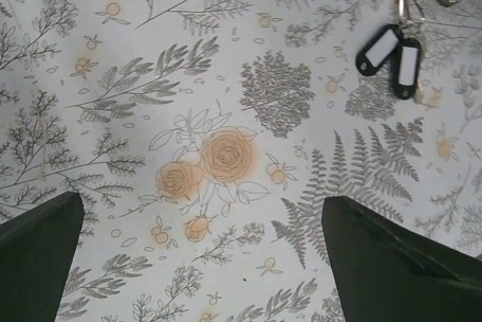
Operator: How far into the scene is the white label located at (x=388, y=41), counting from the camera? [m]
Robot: That's 0.324 m.
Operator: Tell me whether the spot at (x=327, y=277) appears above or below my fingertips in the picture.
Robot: The spot at (x=327, y=277) appears below the fingertips in the picture.
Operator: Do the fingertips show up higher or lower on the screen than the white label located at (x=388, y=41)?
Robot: In the photo, the fingertips appear lower than the white label located at (x=388, y=41).
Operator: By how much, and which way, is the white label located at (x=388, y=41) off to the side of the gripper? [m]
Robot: 0.145 m to the right, more or less.
